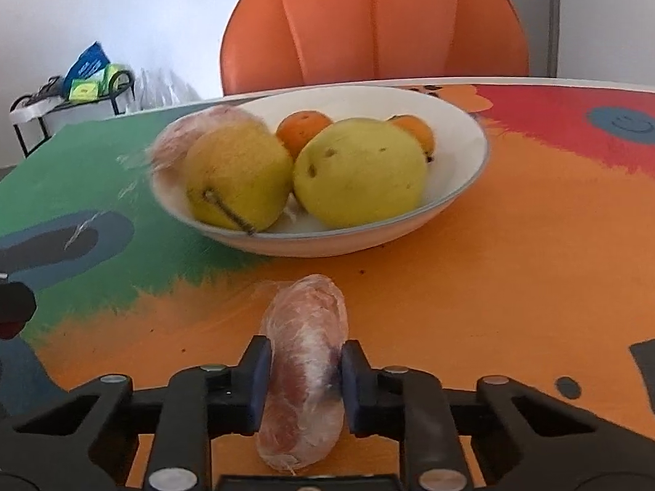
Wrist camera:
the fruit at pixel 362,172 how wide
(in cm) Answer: Roughly 6.4 centimeters
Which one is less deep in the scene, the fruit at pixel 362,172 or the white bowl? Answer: The fruit
